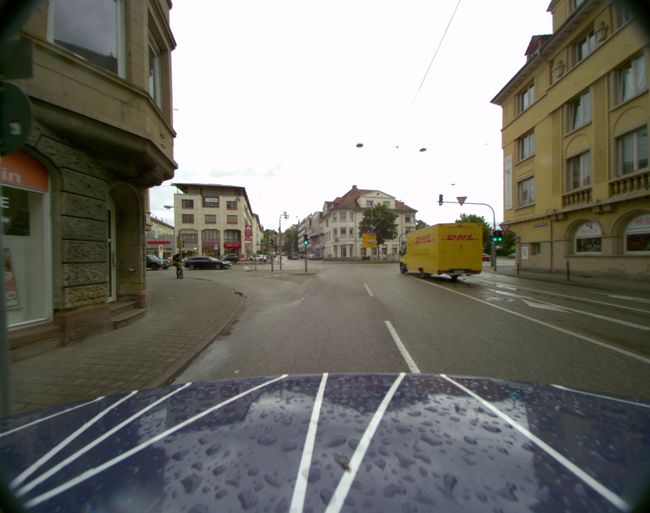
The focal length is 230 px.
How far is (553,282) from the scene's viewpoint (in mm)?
11259

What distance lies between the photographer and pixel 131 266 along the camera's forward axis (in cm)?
543

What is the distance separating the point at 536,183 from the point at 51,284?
73.3 feet

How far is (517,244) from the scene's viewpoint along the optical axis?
733 inches

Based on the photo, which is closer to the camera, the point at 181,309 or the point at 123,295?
the point at 123,295

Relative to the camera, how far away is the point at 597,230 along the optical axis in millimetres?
11832

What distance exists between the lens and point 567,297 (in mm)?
7342

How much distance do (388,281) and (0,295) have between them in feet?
39.6

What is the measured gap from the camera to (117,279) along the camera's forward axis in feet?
17.6

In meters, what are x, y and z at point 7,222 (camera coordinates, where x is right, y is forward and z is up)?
(-9.06, 6.49, 1.04)

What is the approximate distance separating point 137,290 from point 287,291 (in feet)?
17.7

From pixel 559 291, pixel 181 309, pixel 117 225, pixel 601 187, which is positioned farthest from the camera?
pixel 601 187

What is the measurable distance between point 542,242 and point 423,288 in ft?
37.7

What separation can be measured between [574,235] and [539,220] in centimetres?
233

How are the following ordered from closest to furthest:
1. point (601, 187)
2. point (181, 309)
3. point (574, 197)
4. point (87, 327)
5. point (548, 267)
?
point (87, 327), point (181, 309), point (601, 187), point (574, 197), point (548, 267)

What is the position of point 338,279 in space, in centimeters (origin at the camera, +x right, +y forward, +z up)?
(76, 1372, -123)

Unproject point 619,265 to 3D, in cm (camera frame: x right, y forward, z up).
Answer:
(1362, 1061, -30)

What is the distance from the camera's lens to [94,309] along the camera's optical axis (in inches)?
162

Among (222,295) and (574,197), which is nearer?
(222,295)

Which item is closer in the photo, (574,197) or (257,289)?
(257,289)

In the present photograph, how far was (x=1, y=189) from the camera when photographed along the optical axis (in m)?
3.16

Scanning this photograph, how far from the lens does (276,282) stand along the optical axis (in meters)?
13.1

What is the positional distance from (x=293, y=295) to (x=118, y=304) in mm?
5161
